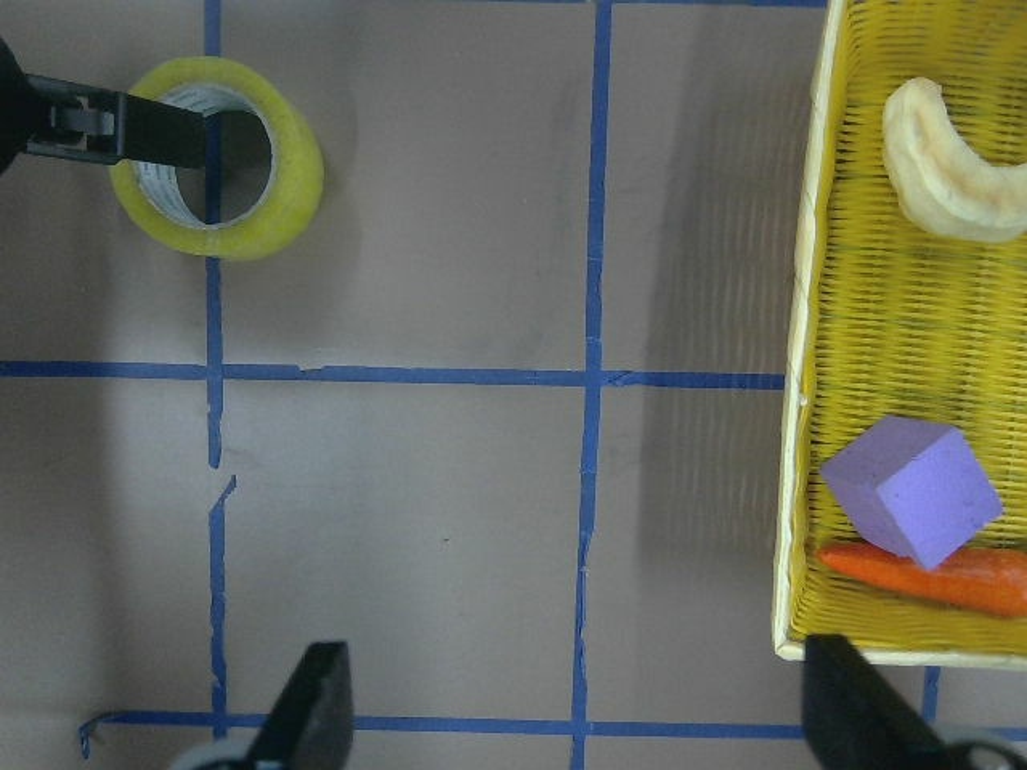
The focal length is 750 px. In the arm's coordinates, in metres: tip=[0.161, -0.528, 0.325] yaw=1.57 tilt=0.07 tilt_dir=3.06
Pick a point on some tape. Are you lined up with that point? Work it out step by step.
Tape: pixel (204, 84)
Going straight down, the gripper lands at: (537, 459)
Offset right in the picture ≈ -0.182 m
Offset up in the picture ≈ 0.225 m
Picture right, in the arm's axes = (cos(yaw), sin(yaw)) = (cos(1.57), sin(1.57)) = (0.001, 1.000)
Picture up, in the arm's axes = (-sin(yaw), cos(yaw)) = (-1.000, 0.001)
Move = offset right × picture right + offset up × picture up = -0.182 × (0.001, 1.000) + 0.225 × (-1.000, 0.001) = (-0.225, -0.182) m
New position = tip + move = (0.161, -0.528) + (-0.225, -0.182) = (-0.064, -0.710) m
Length of the move = √((-0.225)² + (-0.182)²) = 0.289 m
Lined up (within 0.02 m)? 0.289 ≥ 0.02, so no
